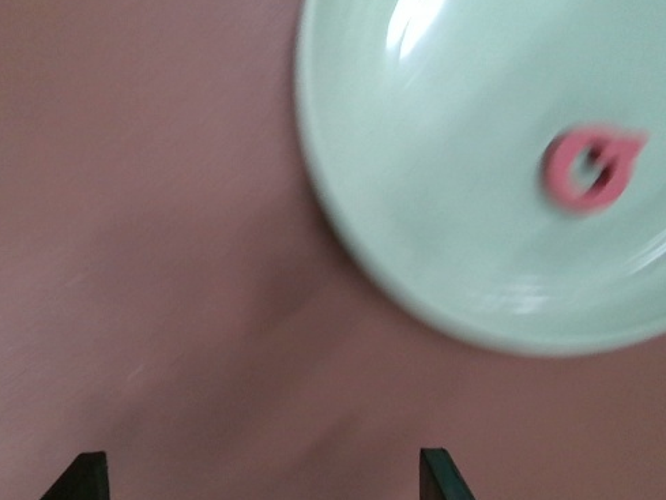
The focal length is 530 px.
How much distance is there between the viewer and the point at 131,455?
0.715 feet

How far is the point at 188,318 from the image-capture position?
0.21m

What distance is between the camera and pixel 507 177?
21.1 centimetres

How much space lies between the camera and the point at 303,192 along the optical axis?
0.21 m

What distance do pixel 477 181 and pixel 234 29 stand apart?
109mm

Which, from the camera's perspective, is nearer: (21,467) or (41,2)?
(41,2)

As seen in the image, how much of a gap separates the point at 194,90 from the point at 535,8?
0.431 ft

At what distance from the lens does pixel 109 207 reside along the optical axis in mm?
201

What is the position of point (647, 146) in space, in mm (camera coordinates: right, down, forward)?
(123, -40, 215)

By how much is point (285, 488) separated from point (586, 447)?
0.14 metres

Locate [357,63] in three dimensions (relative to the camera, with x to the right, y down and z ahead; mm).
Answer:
(9, -69, 197)

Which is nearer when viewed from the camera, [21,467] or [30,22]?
[30,22]

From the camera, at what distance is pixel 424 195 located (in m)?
0.21

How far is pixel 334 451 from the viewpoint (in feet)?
0.74

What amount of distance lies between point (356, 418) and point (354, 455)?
0.69 inches

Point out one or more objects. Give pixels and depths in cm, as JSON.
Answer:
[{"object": "red letter", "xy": [594, 168], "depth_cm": 21.2}, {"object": "green plate", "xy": [405, 117], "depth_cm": 20.3}]

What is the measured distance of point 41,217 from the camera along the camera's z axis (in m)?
0.20
